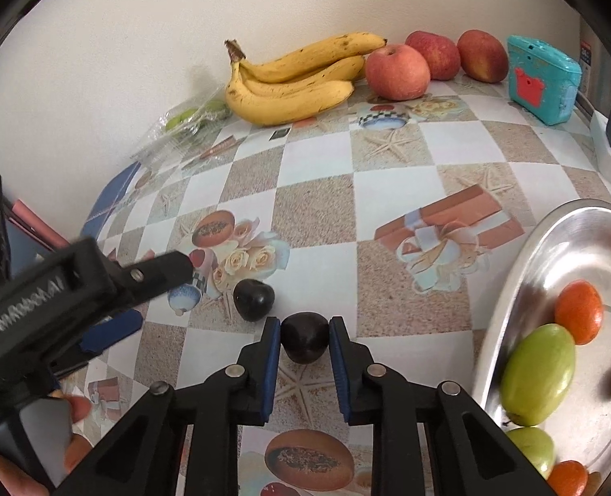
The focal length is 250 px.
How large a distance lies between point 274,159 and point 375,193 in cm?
11.3

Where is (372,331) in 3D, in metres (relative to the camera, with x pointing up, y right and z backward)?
(-0.046, 0.037, -0.128)

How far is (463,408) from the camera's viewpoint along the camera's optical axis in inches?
1.97

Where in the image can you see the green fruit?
[539, 381]

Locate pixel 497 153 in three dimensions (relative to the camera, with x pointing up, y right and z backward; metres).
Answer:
(0.080, 0.159, -0.149)

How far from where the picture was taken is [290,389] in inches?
4.99

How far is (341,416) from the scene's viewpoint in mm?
109

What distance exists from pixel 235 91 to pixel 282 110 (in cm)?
8.4

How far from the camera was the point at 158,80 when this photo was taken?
1.100 ft

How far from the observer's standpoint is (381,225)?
0.516ft

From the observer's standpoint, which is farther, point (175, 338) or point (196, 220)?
point (196, 220)

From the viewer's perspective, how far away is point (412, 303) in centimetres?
12.7

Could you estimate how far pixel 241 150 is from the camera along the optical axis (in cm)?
27.3

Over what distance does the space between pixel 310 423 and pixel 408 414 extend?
0.084 meters

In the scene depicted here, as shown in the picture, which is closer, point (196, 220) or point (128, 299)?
point (128, 299)

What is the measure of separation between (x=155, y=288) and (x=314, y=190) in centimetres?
13.8

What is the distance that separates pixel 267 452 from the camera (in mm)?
109

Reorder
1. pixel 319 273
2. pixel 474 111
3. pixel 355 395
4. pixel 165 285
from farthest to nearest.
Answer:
pixel 474 111
pixel 319 273
pixel 165 285
pixel 355 395
